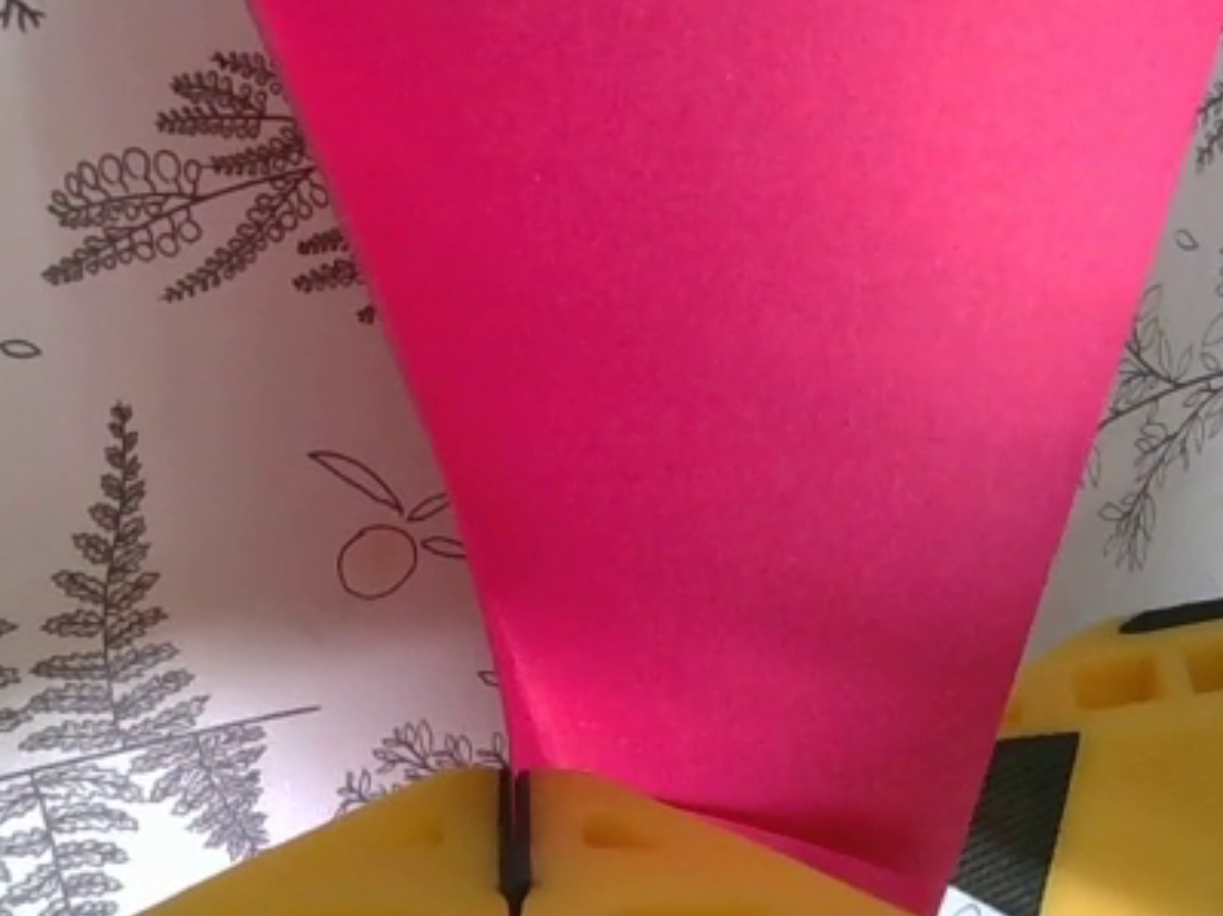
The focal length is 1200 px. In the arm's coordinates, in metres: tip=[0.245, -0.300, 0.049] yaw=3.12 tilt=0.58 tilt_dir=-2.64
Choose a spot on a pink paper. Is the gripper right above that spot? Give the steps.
Pink paper: pixel (749, 130)
Where the gripper would land: (346, 676)
Error right in the image ≈ 0.021 m
Error up in the image ≈ 0.053 m
Image right, in the arm's axes = (cos(yaw), sin(yaw)) = (cos(3.12), sin(3.12)) = (-1.000, 0.022)
Image up, in the arm's axes = (-sin(yaw), cos(yaw)) = (-0.022, -1.000)
Move = error right × image right + error up × image up = 0.021 × (-1.000, 0.022) + 0.053 × (-0.022, -1.000) = (-0.022, -0.053) m
Goal = tip + move = (0.245, -0.300) + (-0.022, -0.053) = (0.223, -0.353) m
Length of the move = √((-0.022)² + (-0.053)²) = 0.057 m
Lined up (within 0.02 m)? 0.057 ≥ 0.02, so no
